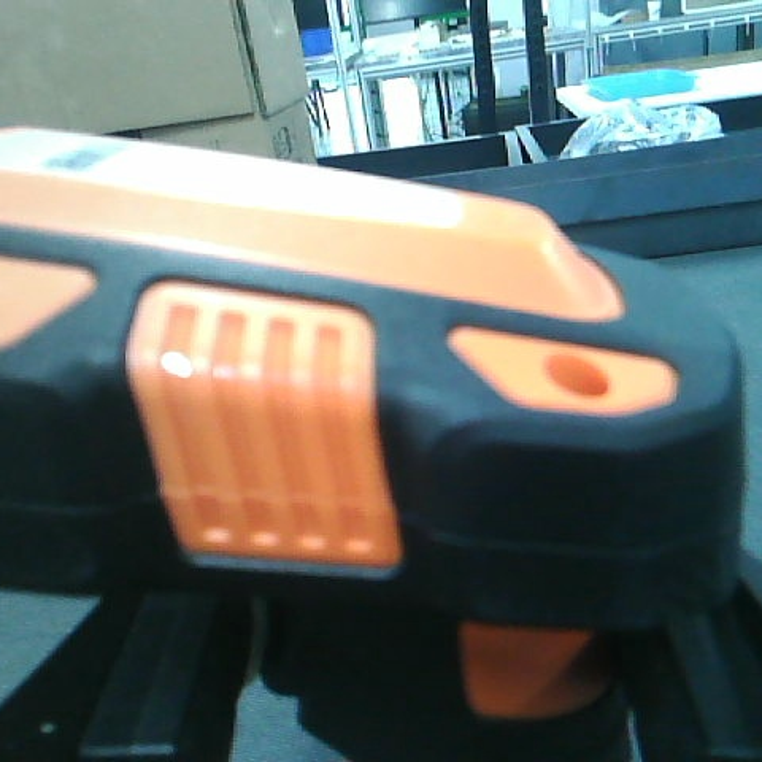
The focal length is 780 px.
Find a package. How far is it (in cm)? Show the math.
Location: (627, 126)
Endpoints: (575, 132), (713, 112)
Size in the image = sqrt((713 - 575)**2 + (132 - 112)**2) = 139 px
True size ~ 24.8 cm
Distance from the camera = focal length * true size / size in the image = 780 * 24.8 / 139 = 139.2 cm
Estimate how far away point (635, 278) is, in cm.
8.5
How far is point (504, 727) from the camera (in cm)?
9.6
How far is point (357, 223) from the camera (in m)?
0.077
